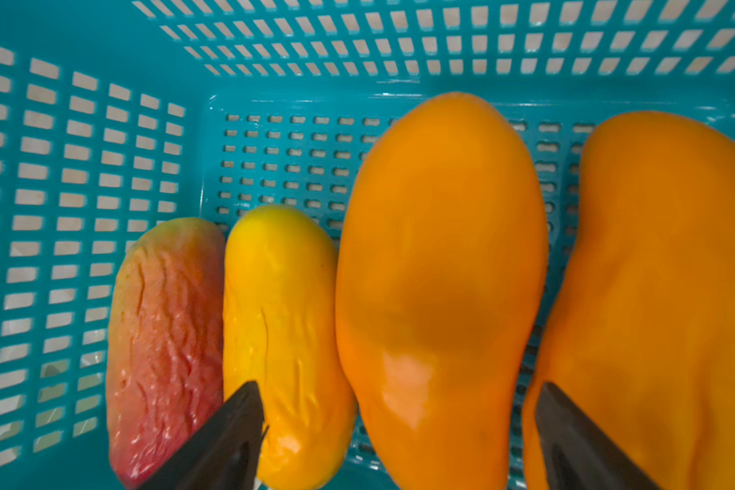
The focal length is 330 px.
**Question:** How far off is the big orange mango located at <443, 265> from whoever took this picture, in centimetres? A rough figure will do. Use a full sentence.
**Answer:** From where the picture was taken, the big orange mango located at <443, 265> is about 10 centimetres away.

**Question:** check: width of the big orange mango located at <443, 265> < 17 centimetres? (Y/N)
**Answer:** Y

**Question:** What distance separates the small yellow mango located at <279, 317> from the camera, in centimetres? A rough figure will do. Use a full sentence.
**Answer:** Measured from the camera, the small yellow mango located at <279, 317> is 13 centimetres away.

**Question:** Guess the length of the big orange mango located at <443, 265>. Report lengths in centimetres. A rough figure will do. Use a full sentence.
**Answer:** Physically, the big orange mango located at <443, 265> is about 13 centimetres in length.

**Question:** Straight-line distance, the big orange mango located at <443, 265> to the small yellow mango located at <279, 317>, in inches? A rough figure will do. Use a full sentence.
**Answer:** The big orange mango located at <443, 265> and the small yellow mango located at <279, 317> sit about 3 inches from each other.

